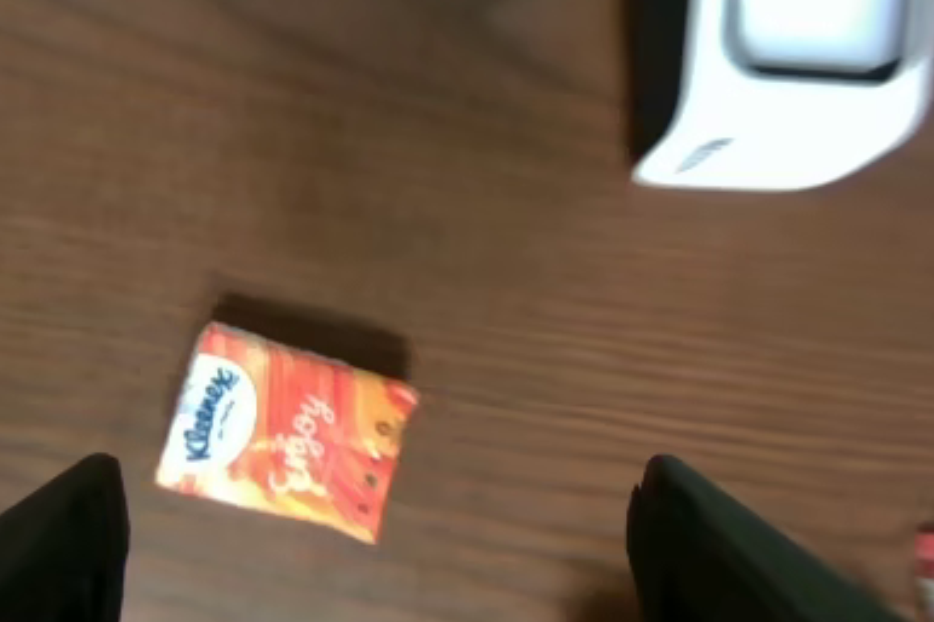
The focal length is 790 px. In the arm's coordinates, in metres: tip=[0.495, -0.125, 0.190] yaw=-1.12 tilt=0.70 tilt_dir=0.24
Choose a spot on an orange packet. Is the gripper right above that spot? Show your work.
Orange packet: pixel (289, 417)
Where the gripper would land: (289, 442)
Gap right in the image ≈ 0.000 m
Gap up in the image ≈ 0.008 m
Image right, in the arm's axes = (cos(yaw), sin(yaw)) = (cos(-1.12), sin(-1.12)) = (0.436, -0.900)
Image up, in the arm's axes = (-sin(yaw), cos(yaw)) = (0.900, 0.436)
Move = gap right * image right + gap up * image up = 0.000 * (0.436, -0.900) + 0.008 * (0.900, 0.436) = (0.007, 0.003) m
Goal = tip + move = (0.495, -0.125) + (0.007, 0.003) = (0.502, -0.122) m
Length of the move = sqrt(0.007^2 + 0.003^2) = 0.008 m
Lined up (within 0.02 m)? 0.008 < 0.02, so yes
